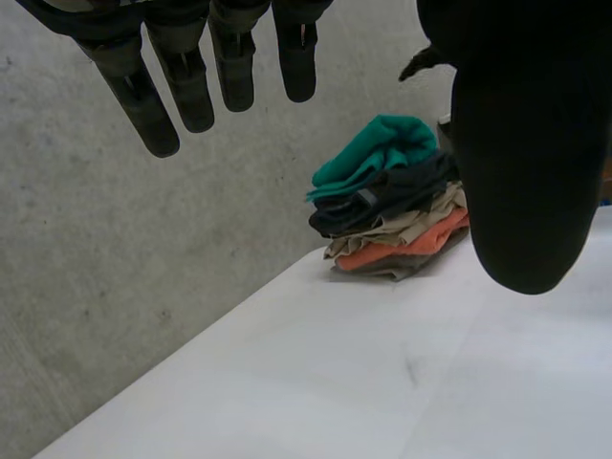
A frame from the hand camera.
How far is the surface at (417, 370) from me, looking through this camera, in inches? 15.6 inches
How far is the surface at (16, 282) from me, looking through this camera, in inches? 22.8 inches
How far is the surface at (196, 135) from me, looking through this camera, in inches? 32.6 inches
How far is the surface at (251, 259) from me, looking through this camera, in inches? 35.1 inches
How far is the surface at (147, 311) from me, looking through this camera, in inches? 28.0 inches
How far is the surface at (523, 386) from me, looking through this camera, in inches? 12.7 inches
